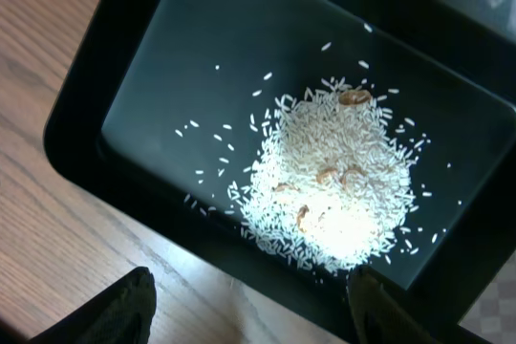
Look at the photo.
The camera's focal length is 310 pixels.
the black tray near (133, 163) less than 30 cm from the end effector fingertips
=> Yes.
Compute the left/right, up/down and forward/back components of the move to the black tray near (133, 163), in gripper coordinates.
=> Left: 8.4 cm; down: 2.1 cm; forward: 13.4 cm.
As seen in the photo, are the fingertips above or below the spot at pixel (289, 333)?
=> Above.
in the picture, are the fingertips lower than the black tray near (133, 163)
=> Yes.
